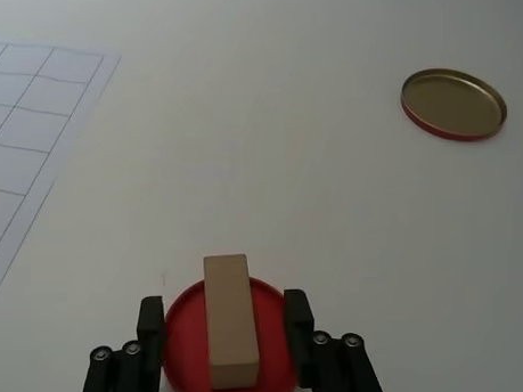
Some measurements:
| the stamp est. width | 19 millimeters. |
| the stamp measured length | 50 millimeters. |
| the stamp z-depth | 173 millimeters. |
